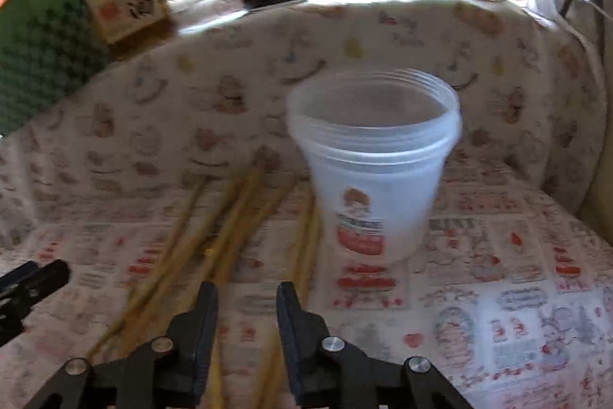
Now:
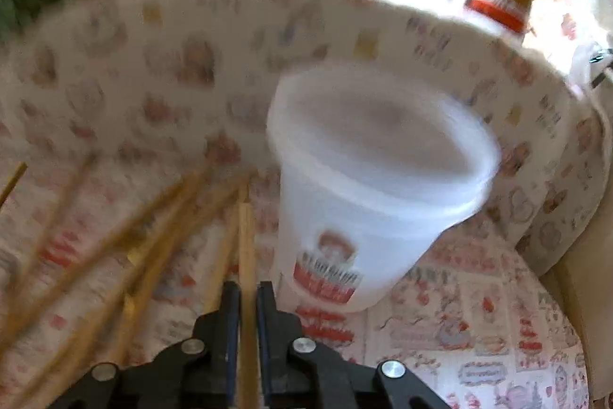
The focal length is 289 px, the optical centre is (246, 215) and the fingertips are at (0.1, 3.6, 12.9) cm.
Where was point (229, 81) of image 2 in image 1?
[258, 105]
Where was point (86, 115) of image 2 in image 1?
[147, 155]
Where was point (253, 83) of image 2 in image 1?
[276, 103]
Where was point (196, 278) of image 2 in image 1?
[262, 260]
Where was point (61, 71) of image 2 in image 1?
[118, 122]
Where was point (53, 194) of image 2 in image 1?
[130, 224]
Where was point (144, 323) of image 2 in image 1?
[224, 300]
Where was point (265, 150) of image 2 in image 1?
[297, 150]
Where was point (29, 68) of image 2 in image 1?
[88, 124]
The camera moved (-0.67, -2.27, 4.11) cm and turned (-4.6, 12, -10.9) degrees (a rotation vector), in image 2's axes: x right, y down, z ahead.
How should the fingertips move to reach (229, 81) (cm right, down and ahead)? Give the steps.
In image 1: (258, 105)
Lens distortion: small
Corrected for the turn = (258, 105) rotated by (4.6, -12, 10.9) degrees = (221, 75)
Parallax in x = 221 - 229 = -8 px, too small to triangulate
Depth ≈ 16.7 cm
Right of the camera ≈ -1.1 cm
Down from the camera ≈ -8.4 cm
From the fingertips = (right, down, depth) - fingertips = (-1.1, -8.4, 16.7) - (0.1, 3.6, 12.9) = (-1.2, -12.0, 3.8) cm
Is that point where the fingertips would close? no
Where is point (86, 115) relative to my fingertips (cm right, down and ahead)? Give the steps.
In image 1: (147, 155)
Lens distortion: too large to triangulate
Depth ≈ 19.6 cm
Right of the camera ≈ -12.8 cm
Down from the camera ≈ -8.0 cm
From the fingertips = (right, down, depth) - fingertips = (-12.8, -8.0, 19.6) - (0.1, 3.6, 12.9) = (-12.9, -11.6, 6.7) cm
Is that point where the fingertips would close? no
